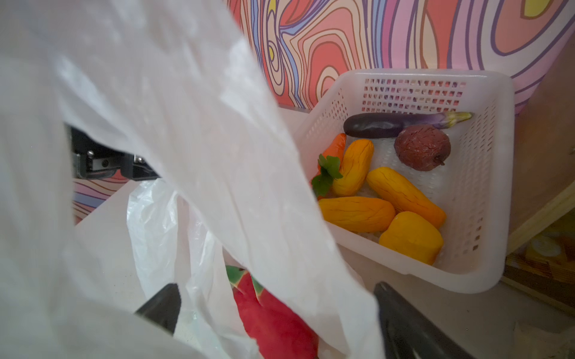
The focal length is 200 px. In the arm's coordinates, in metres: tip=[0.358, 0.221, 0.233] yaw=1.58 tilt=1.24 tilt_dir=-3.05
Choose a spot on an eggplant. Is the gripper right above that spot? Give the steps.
Eggplant: at (374, 125)
Where the gripper would land: (314, 344)
Gap right in the picture ≈ 0.168 m
Gap up in the picture ≈ 0.320 m
Picture right, in the arm's axes = (cos(yaw), sin(yaw)) = (cos(1.58), sin(1.58)) = (-0.009, 1.000)
Picture up, in the arm's axes = (-sin(yaw), cos(yaw)) = (-1.000, -0.009)
Move = gap right * picture right + gap up * picture up = 0.168 * (-0.009, 1.000) + 0.320 * (-1.000, -0.009) = (-0.322, 0.165) m
Target = tip + move = (0.358, 0.221) + (-0.322, 0.165) = (0.036, 0.386) m
Length of the move = sqrt((-0.322)^2 + 0.165^2) = 0.362 m
Lined up (within 0.02 m)? 0.362 >= 0.02, so no
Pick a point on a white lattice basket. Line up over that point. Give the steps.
White lattice basket: at (468, 186)
Where the gripper would land: (314, 344)
Gap right in the picture ≈ 0.224 m
Gap up in the picture ≈ 0.143 m
Picture right, in the arm's axes = (cos(yaw), sin(yaw)) = (cos(1.58), sin(1.58)) = (-0.009, 1.000)
Picture up, in the arm's axes = (-sin(yaw), cos(yaw)) = (-1.000, -0.009)
Move = gap right * picture right + gap up * picture up = 0.224 * (-0.009, 1.000) + 0.143 * (-1.000, -0.009) = (-0.145, 0.223) m
Target = tip + move = (0.358, 0.221) + (-0.145, 0.223) = (0.213, 0.444) m
Length of the move = sqrt((-0.145)^2 + 0.223^2) = 0.266 m
Lined up already (within 0.02 m)? 0.266 >= 0.02, so no
